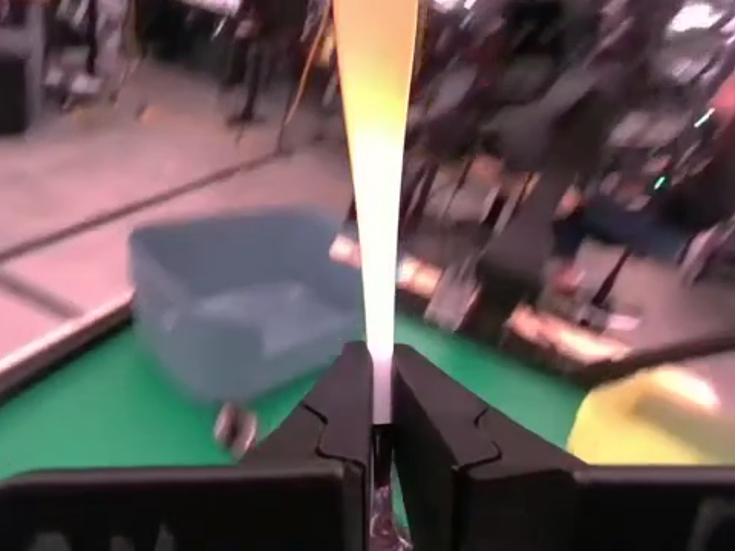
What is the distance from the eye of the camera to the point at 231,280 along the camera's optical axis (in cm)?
59.3

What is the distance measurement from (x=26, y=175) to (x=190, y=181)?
2.854ft

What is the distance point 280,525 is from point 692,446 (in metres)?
0.709

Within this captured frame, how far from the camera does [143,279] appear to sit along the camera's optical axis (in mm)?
427

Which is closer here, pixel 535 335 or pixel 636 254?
pixel 535 335

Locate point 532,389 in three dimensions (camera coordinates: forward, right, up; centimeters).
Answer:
(63.3, 20.5, -14.3)

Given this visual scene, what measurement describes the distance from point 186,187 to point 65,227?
0.863 meters

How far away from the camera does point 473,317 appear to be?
71.0 centimetres

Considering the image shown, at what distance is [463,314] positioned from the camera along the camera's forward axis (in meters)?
0.716

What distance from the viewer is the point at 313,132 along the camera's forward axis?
454.4cm

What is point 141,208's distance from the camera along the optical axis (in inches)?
99.42

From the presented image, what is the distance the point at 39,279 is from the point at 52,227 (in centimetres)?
43.4

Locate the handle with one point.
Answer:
(374, 169)

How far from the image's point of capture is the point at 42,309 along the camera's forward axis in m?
1.648

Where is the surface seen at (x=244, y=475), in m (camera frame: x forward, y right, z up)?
(0.035, -0.009, -0.014)

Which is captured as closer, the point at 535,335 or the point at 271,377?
the point at 271,377

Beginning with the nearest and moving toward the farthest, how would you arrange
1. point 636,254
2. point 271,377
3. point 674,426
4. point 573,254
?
1. point 271,377
2. point 674,426
3. point 636,254
4. point 573,254

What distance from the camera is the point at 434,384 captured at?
8.4 cm
